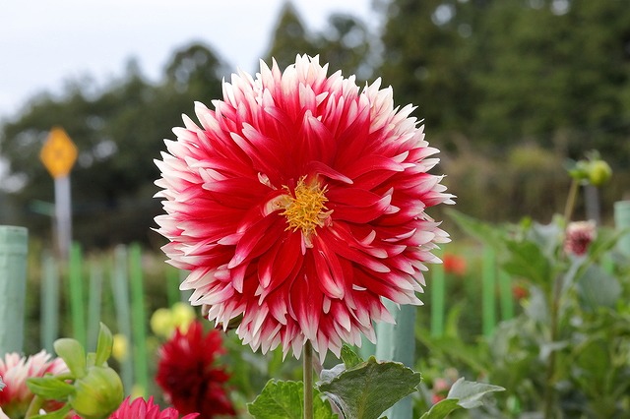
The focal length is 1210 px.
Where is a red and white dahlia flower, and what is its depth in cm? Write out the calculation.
Position in the image: (300, 207)
Edges: (262, 62), (339, 351)
Size in the image = √((339 − 262)² + (351 − 62)²) = 299 px
True size ≈ 19.4 cm
Distance = focal length × true size / size in the image = 1210 × 19.4 / 299 = 78.5 cm
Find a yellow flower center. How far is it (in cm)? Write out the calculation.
Position in the image: (306, 208)
Edges: (304, 237), (310, 184)
Size in the image = √((310 − 304)² + (237 − 184)²) = 53 px
True size ≈ 3.5 cm
Distance = focal length × true size / size in the image = 1210 × 3.5 / 53 = 79.9 cm
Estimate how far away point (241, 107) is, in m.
0.795
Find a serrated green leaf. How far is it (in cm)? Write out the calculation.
Position in the image: (471, 392)
Edges: (448, 394), (504, 389)
Size in the image = √((504 − 448)² + (394 − 389)²) = 56 px
True size ≈ 4.0 cm
Distance = focal length × true size / size in the image = 1210 × 4.0 / 56 = 86.4 cm
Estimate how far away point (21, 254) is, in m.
1.023
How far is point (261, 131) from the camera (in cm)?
78.6
